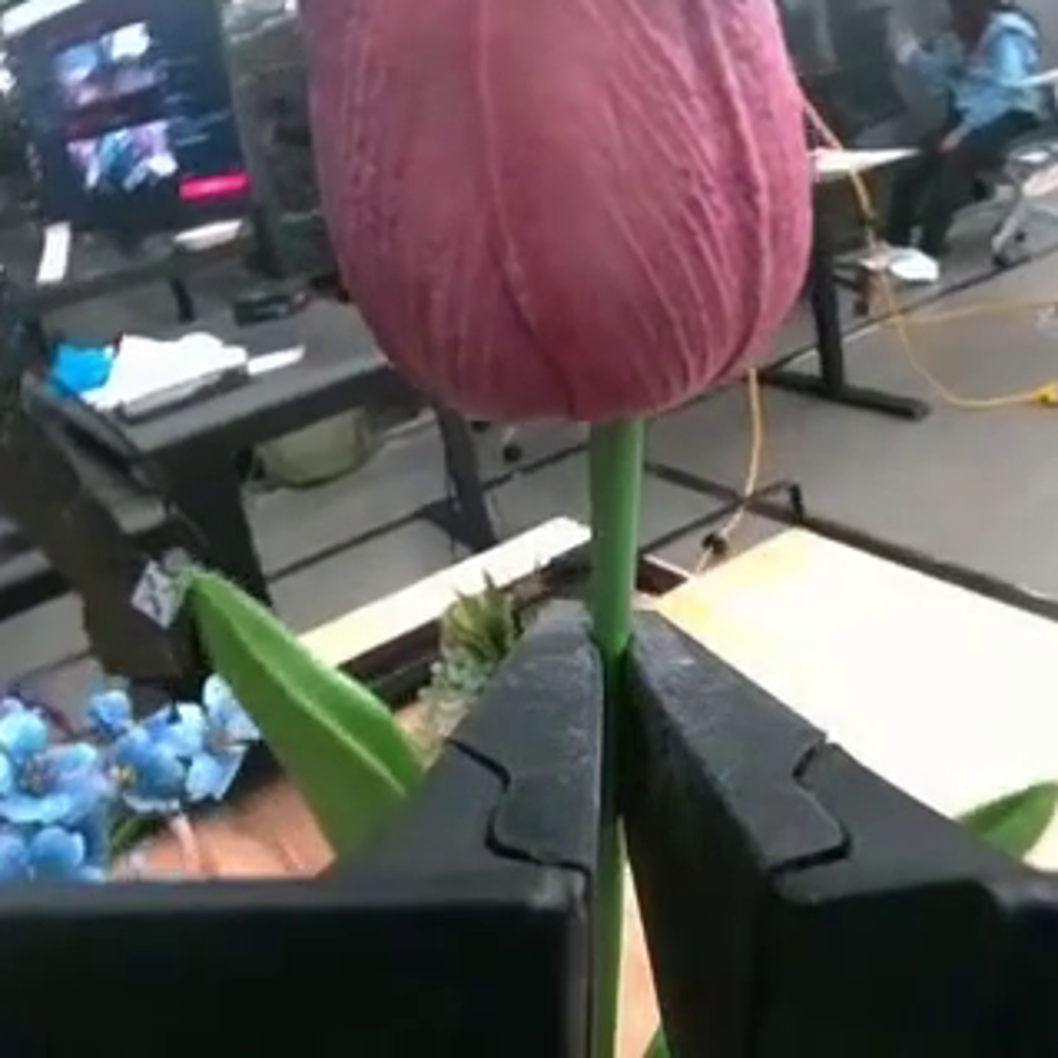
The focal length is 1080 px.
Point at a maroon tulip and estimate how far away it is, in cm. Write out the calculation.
Pixel: (558, 147)
Edges: (316, 160), (796, 94)
Size in pixels = √((796 − 316)² + (160 − 94)²) = 485 px
Physical size ≈ 3.9 cm
Distance from the camera = focal length × physical size ÷ size in pixels = 1080 × 3.9 ÷ 485 = 8.7 cm
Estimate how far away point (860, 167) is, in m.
3.26
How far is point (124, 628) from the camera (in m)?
0.71
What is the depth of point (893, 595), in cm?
57.8
